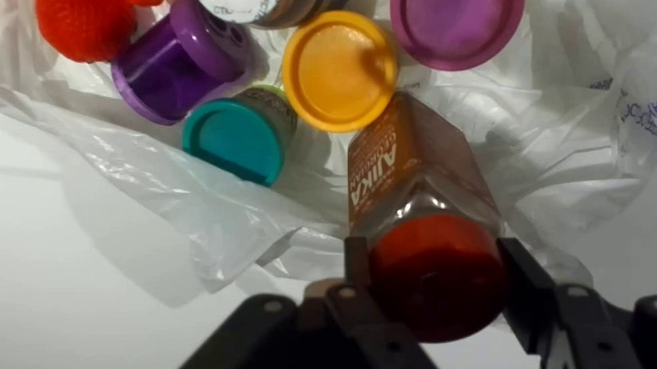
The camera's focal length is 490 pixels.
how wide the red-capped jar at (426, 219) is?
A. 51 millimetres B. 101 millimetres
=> A. 51 millimetres
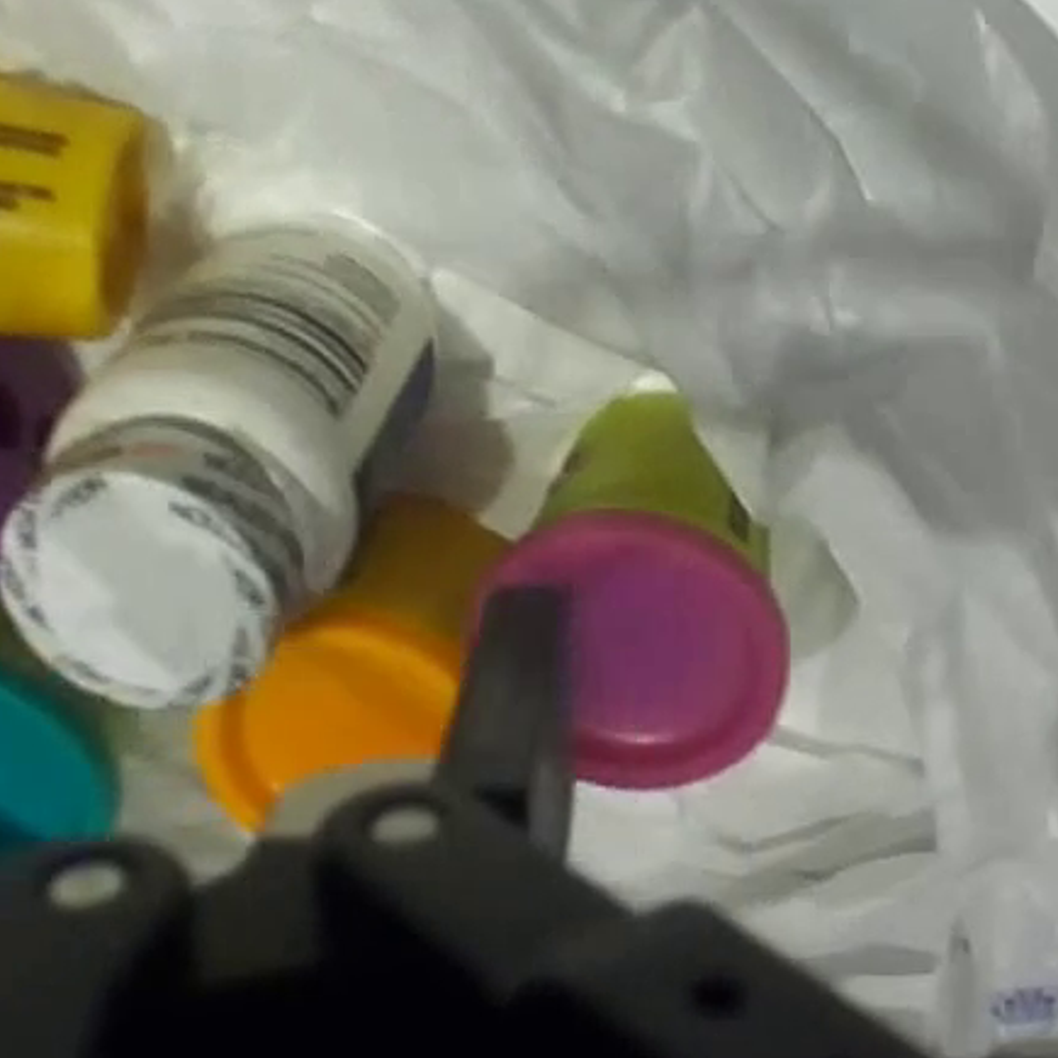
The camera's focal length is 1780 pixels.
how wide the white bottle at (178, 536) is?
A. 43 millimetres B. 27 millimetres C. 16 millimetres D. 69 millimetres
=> A. 43 millimetres
